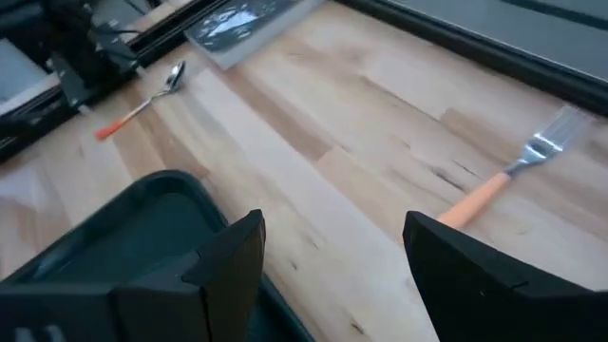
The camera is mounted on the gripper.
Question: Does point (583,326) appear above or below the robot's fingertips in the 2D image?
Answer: below

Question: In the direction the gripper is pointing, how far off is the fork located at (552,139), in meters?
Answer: 0.19

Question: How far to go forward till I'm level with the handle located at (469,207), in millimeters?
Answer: 145

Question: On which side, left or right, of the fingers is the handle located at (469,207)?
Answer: right

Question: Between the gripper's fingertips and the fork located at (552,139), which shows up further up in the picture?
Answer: the fork located at (552,139)

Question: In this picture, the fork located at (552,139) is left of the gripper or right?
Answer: right

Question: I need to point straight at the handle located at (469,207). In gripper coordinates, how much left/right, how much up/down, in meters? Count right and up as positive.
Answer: (0.13, -0.07)

